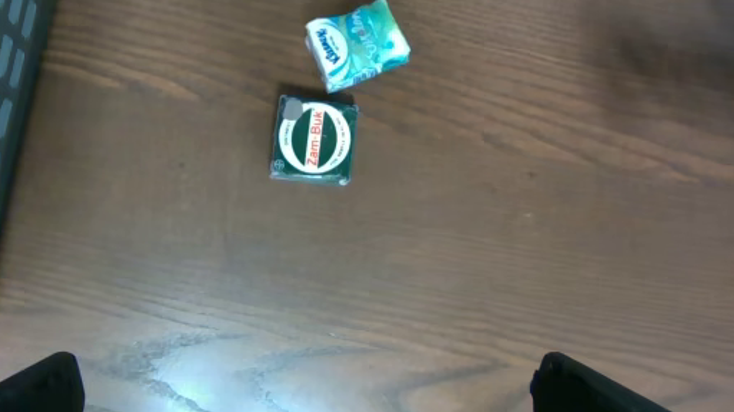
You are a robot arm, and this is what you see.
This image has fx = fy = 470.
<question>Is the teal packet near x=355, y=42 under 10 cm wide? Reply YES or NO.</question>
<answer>YES</answer>
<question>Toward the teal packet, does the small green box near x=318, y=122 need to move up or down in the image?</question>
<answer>Up</answer>
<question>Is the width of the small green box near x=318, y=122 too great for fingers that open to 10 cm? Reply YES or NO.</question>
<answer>NO</answer>
